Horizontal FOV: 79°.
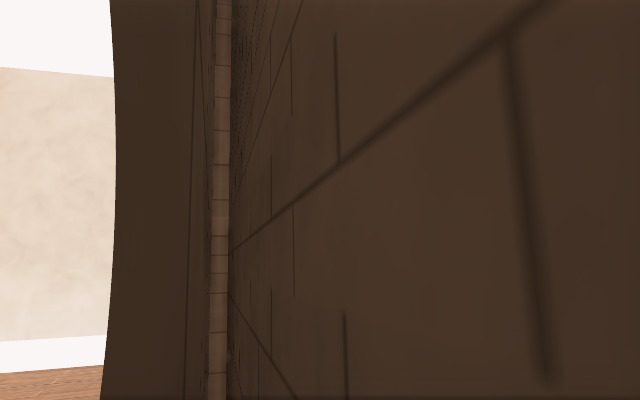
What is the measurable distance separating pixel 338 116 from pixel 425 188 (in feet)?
0.384

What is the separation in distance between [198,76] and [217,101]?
2021 millimetres

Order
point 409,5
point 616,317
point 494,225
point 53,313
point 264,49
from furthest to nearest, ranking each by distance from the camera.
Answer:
point 53,313
point 264,49
point 409,5
point 494,225
point 616,317

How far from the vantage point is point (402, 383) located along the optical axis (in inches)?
6.18

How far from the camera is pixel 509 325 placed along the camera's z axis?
101mm

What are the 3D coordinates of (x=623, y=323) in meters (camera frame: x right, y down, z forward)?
(0.058, 0.023, 0.073)

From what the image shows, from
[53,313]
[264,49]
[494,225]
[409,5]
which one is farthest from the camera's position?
[53,313]

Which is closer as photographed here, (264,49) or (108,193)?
(264,49)

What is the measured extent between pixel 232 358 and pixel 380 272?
130.2 cm

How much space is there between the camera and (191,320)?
0.091 metres

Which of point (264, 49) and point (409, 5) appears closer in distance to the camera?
point (409, 5)

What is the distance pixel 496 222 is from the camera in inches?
4.21

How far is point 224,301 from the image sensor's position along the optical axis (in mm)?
1844

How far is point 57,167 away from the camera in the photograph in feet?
15.502

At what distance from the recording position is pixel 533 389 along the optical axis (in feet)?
0.307

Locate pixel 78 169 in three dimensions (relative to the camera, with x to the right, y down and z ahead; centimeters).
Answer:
(-298.9, -37.8, 478.3)

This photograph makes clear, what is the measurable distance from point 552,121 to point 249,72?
2.917 ft

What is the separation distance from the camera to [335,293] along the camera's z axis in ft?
0.801

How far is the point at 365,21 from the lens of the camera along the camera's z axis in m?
0.204

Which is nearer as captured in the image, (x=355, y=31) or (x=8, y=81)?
(x=355, y=31)

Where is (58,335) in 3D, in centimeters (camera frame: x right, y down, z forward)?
(-300.3, 155.6, 443.8)

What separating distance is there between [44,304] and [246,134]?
15.763ft

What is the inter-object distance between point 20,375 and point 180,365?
12.381 feet
